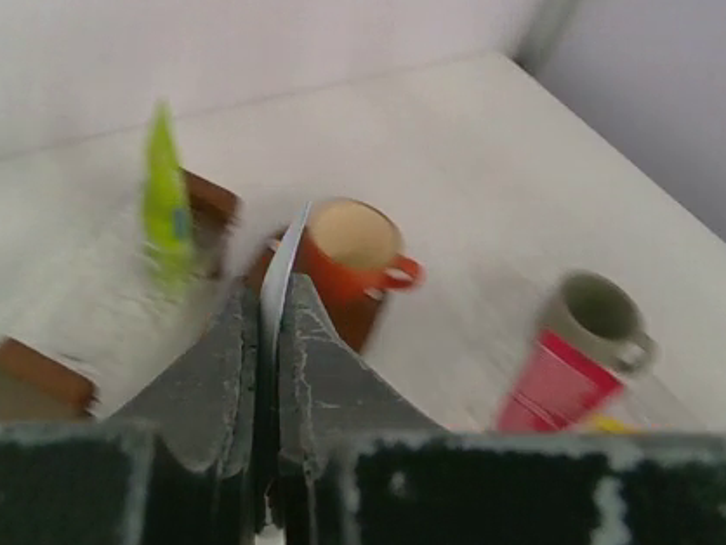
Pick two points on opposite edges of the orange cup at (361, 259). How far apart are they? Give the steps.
Real span ≈ 7.0 cm
Edge pixels: (345, 199), (371, 296)
Span in pixels = sqrt((371 - 345)^2 + (296 - 199)^2) = 100 px
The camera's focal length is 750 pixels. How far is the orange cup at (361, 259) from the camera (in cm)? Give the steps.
Distance = focal length * real span / span in pixels = 750 * 7.0 / 100 = 52.5 cm
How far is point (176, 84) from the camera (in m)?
0.64
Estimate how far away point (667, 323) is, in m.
0.62
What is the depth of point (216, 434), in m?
0.07
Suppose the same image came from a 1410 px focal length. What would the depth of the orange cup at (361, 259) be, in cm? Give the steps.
Distance = focal length * real span / span in pixels = 1410 * 7.0 / 100 = 98.7 cm
